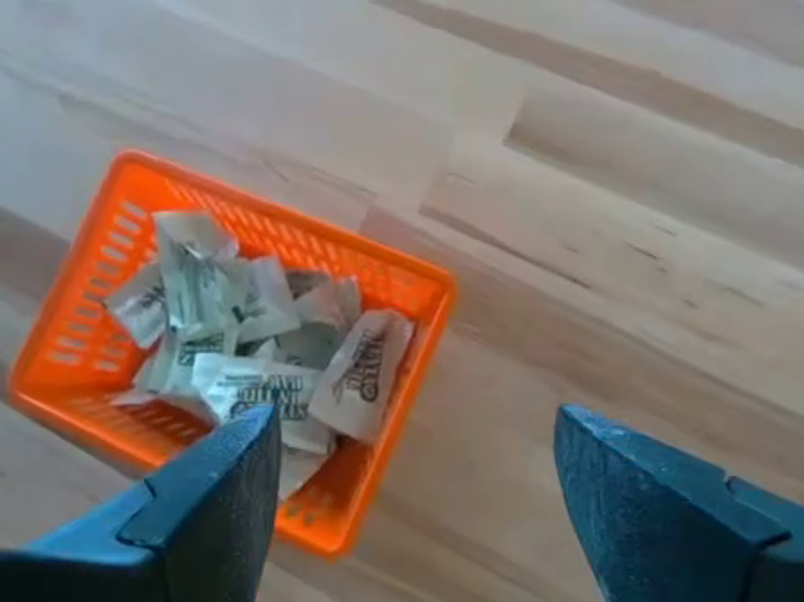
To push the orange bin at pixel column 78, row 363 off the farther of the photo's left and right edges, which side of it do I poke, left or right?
left
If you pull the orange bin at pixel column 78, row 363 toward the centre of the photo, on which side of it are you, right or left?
right
